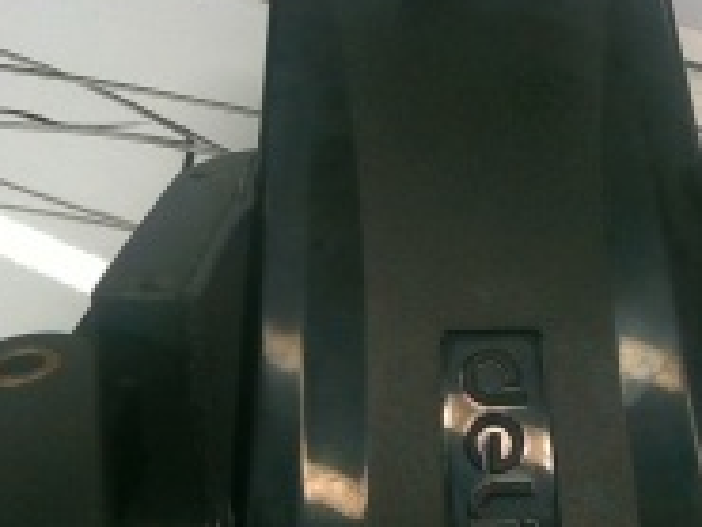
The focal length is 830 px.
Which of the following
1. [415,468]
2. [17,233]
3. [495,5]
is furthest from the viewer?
[17,233]

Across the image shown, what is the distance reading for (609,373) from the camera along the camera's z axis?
7.5cm

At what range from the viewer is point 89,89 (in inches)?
5.29

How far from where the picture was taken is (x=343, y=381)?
0.077 metres

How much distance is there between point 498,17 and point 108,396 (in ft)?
0.194

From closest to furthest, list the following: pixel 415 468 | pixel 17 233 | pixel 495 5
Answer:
pixel 415 468 → pixel 495 5 → pixel 17 233

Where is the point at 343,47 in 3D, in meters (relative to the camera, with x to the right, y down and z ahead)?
(-0.001, -0.025, 0.094)

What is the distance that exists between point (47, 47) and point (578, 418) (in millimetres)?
108

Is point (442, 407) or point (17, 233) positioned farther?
point (17, 233)

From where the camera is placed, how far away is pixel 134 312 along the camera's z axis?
70 mm

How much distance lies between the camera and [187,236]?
0.263 feet

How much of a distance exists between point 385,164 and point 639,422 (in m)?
0.036

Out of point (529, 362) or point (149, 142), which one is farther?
point (149, 142)

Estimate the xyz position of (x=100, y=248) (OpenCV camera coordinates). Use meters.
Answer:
(-0.036, -0.002, 0.123)

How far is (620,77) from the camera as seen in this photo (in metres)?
0.089

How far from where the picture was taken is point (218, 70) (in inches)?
5.27

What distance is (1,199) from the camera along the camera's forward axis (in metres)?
0.128

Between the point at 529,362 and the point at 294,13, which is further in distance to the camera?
the point at 294,13

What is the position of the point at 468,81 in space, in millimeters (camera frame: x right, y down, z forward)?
(13, -20, 90)

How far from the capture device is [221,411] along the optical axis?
3.04 inches

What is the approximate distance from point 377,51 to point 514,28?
0.016 meters

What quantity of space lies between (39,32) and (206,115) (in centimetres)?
3.4
